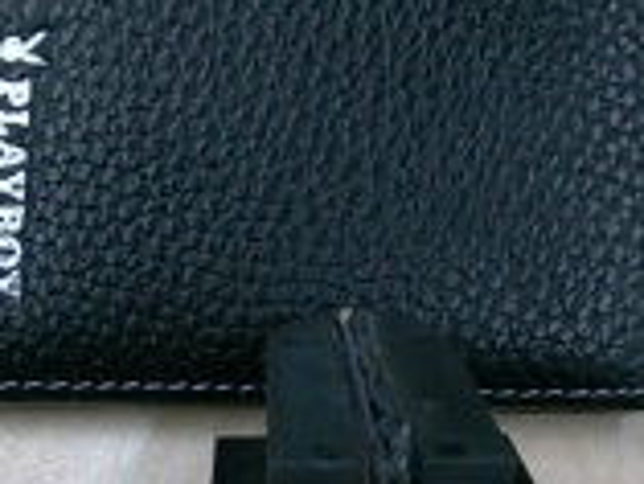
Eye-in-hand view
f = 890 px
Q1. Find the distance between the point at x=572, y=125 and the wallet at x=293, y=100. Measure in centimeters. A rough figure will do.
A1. 4 centimeters.

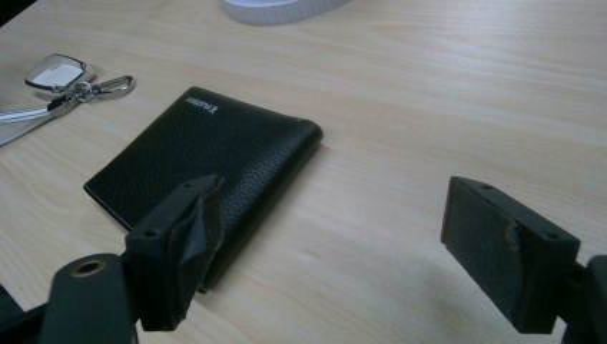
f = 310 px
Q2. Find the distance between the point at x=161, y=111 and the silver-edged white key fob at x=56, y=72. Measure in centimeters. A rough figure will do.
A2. 14 centimeters.

